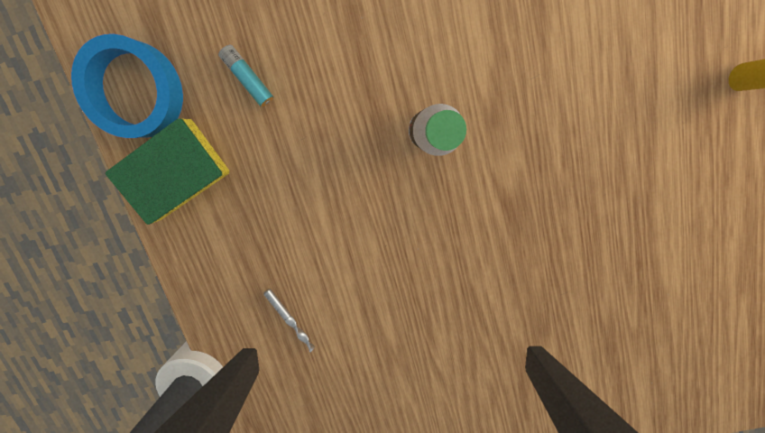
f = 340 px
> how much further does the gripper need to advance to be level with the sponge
around 27.7 cm
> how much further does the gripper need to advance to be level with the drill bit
around 29.0 cm
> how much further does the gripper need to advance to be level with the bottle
around 17.1 cm
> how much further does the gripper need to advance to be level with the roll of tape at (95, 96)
around 28.8 cm
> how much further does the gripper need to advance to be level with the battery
around 28.4 cm
